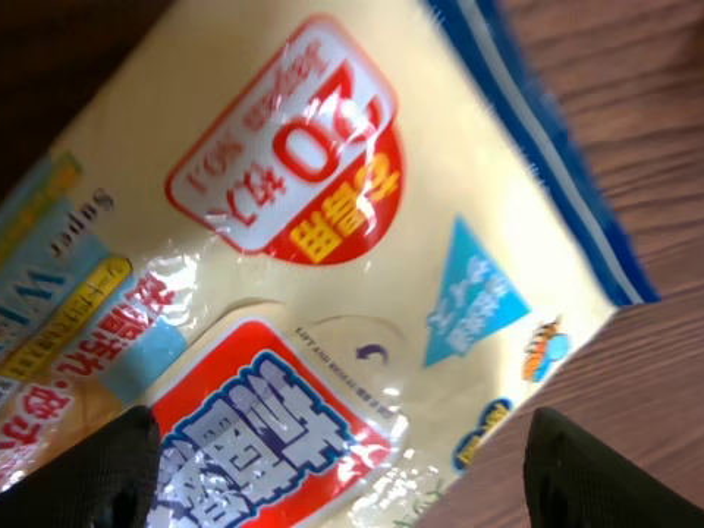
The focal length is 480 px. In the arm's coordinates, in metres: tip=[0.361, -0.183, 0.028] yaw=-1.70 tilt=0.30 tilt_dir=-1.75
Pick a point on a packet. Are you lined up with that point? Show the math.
Packet: pixel (301, 255)
Going straight down, the gripper lands at: (303, 366)
Error right in the picture ≈ 0.000 m
Error up in the picture ≈ 0.027 m
Picture right, in the arm's axes = (cos(yaw), sin(yaw)) = (cos(-1.70), sin(-1.70)) = (-0.129, -0.992)
Picture up, in the arm's axes = (-sin(yaw), cos(yaw)) = (0.992, -0.129)
Move = error right · picture right + error up · picture up = 0.000 · (-0.129, -0.992) + 0.027 · (0.992, -0.129) = (0.027, -0.003) m
Target = tip + move = (0.361, -0.183) + (0.027, -0.003) = (0.388, -0.186) m
Length of the move = √(0.027² + (-0.003)²) = 0.027 m
Lined up (within 0.02 m)? 0.027 ≥ 0.02, so no
